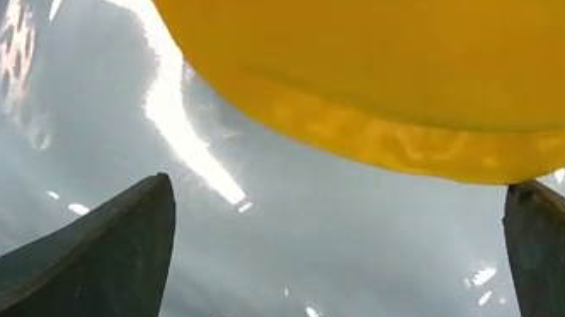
[request] What is the forward (approach-axis) distance from the jaw tips to the ridged yellow fruit at (410, 23), in cm?
[reply] 2.3 cm
[request] How far do I need to slide sideways to line up with the ridged yellow fruit at (410, 23), in cm?
[reply] 1.6 cm right
